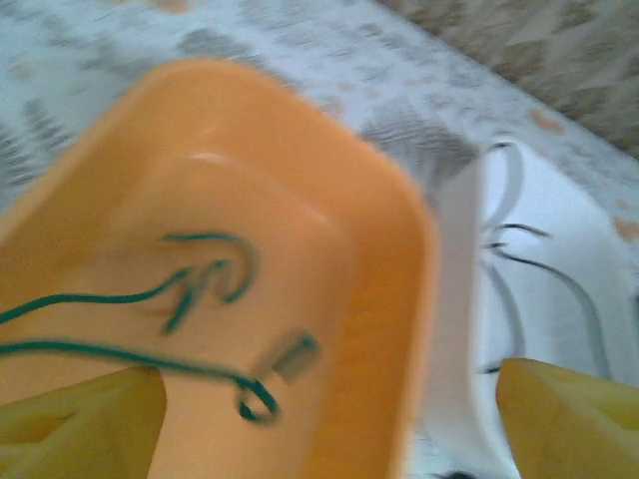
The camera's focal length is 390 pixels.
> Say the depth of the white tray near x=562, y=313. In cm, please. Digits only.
33.2
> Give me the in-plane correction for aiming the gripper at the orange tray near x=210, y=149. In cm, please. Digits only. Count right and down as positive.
-6.6, -2.2
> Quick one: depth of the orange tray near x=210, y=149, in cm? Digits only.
22.0
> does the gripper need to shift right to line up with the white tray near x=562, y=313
Yes
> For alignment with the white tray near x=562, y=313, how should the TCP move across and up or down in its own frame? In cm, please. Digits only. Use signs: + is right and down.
20.4, 13.0
